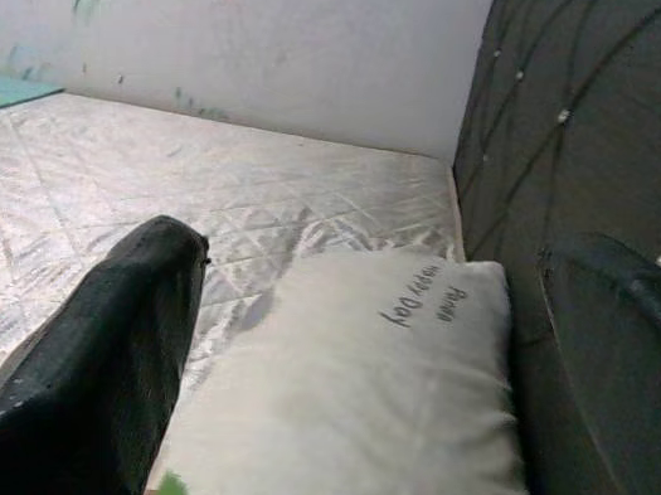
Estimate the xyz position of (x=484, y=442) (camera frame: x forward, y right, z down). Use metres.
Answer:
(0.419, 0.123, 0.156)

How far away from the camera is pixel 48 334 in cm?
6.4

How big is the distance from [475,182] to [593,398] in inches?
38.54

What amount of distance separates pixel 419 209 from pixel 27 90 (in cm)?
116.7

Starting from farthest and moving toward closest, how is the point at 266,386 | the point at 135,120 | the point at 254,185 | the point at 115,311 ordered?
the point at 135,120, the point at 254,185, the point at 266,386, the point at 115,311

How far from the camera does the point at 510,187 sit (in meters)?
0.75

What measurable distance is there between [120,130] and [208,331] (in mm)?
808

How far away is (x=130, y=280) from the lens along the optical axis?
0.242 feet

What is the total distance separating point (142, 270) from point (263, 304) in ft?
1.52

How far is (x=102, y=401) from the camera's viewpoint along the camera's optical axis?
6.3 cm

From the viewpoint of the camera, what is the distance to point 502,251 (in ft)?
2.38

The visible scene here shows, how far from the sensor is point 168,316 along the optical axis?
8.2cm

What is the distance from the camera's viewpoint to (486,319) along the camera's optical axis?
0.58 m

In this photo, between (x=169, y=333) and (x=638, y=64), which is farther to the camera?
(x=638, y=64)

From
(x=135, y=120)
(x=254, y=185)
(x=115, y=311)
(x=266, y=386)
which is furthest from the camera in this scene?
(x=135, y=120)

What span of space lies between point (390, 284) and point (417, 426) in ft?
0.66

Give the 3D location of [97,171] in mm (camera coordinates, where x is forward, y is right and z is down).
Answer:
(1091, -493, -160)

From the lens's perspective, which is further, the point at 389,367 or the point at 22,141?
the point at 22,141

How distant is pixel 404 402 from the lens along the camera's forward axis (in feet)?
1.42

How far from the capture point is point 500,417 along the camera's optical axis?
0.45m

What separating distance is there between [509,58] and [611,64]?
0.48 metres

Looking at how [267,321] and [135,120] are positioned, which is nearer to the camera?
[267,321]

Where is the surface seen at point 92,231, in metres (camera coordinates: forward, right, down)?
(0.891, -0.409, -0.028)
